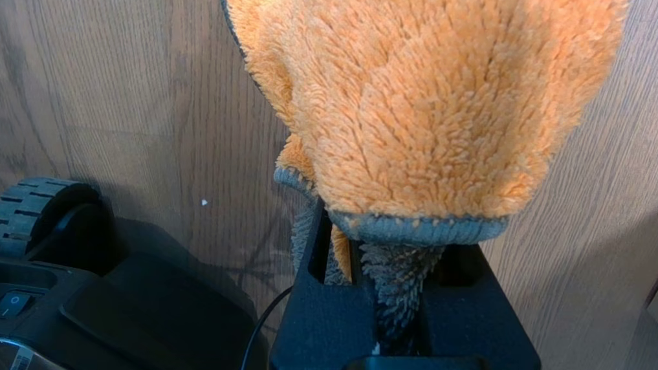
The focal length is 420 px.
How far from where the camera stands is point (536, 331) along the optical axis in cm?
57.0

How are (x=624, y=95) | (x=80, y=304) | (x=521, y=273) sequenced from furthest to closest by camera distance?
(x=521, y=273) > (x=624, y=95) > (x=80, y=304)

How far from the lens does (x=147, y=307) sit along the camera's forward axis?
16.09 inches

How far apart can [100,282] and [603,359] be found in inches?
25.70

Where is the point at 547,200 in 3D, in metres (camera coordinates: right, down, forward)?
(0.257, 0.018, 0.477)

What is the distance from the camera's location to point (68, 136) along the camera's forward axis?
48.7 centimetres

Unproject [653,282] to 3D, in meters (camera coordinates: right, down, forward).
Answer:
(0.416, 0.126, 0.511)

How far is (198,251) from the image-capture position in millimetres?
544

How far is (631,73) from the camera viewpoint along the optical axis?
1.298ft

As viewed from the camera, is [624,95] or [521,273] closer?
[624,95]

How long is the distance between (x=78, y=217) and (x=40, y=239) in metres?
0.052

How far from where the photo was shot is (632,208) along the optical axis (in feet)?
1.530

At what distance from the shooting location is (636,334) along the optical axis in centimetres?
55.5

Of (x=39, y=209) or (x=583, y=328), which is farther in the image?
(x=583, y=328)

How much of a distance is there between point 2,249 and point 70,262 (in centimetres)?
6.2

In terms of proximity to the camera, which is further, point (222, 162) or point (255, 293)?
point (255, 293)

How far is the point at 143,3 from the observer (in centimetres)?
41.4

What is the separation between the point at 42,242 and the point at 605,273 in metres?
0.645

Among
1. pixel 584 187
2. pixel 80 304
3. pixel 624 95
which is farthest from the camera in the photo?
pixel 584 187

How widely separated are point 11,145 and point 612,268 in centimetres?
75.3

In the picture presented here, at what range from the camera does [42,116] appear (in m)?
0.479

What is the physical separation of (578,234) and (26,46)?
0.665 metres

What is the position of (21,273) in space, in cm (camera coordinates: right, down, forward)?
(-25.3, 7.2, 35.0)
